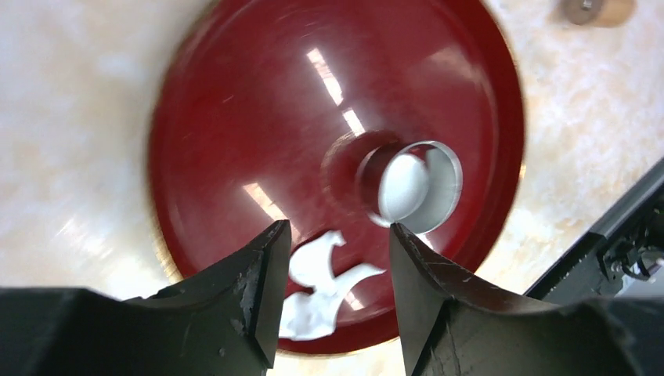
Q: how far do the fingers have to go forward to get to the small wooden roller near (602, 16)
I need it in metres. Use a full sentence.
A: The along-axis distance from the fingertips to the small wooden roller near (602, 16) works out to 0.220 metres.
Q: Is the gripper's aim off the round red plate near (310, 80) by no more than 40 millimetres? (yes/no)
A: Yes.
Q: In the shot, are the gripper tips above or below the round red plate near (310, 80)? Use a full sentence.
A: In the shot, the gripper tips are below the round red plate near (310, 80).
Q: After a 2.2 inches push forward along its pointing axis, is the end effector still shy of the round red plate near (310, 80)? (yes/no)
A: Yes.
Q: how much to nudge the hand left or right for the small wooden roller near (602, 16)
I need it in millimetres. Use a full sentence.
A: Centering the tool tip on the small wooden roller near (602, 16) calls for a sideways translation of 229 millimetres right.
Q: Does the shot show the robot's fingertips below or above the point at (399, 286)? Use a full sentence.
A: In the shot, the robot's fingertips are above the point at (399, 286).
